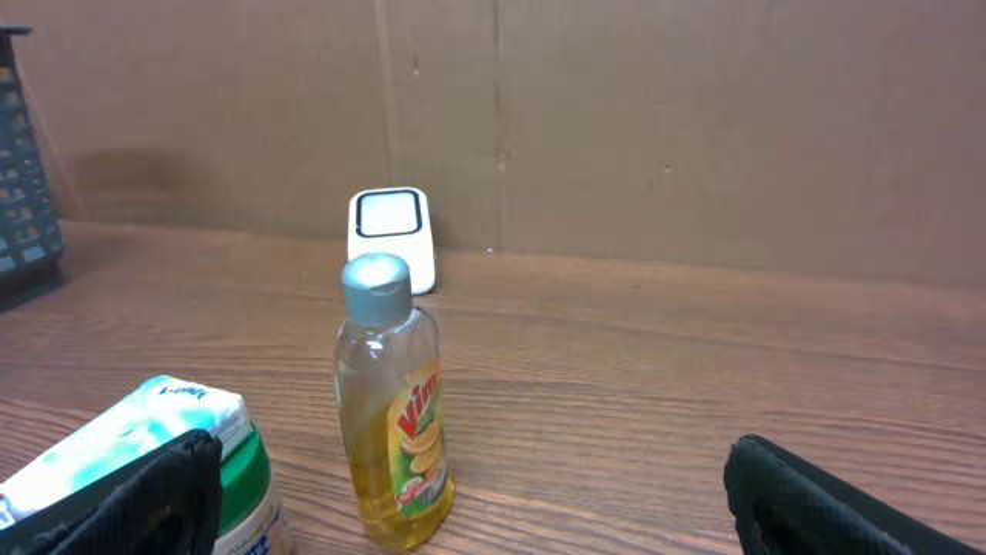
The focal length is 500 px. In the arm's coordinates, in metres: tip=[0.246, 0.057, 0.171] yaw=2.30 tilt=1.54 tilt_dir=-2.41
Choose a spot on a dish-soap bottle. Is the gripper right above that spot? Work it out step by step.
Dish-soap bottle: at (389, 372)
Spot straight below the gripper: below the image
Offset right in the image ≈ -0.050 m
Offset up in the image ≈ 0.118 m
Image right, in the arm's axes = (cos(yaw), sin(yaw)) = (cos(2.30), sin(2.30)) = (-0.666, 0.746)
Image up, in the arm's axes = (-sin(yaw), cos(yaw)) = (-0.746, -0.666)
Move = offset right × image right + offset up × image up = -0.050 × (-0.666, 0.746) + 0.118 × (-0.746, -0.666) = (-0.055, -0.116) m
Target = tip + move = (0.246, 0.057) + (-0.055, -0.116) = (0.191, -0.059) m
Distance to move = √((-0.055)² + (-0.116)²) = 0.128 m
Lined up (within 0.02 m)? 0.128 ≥ 0.02, so no
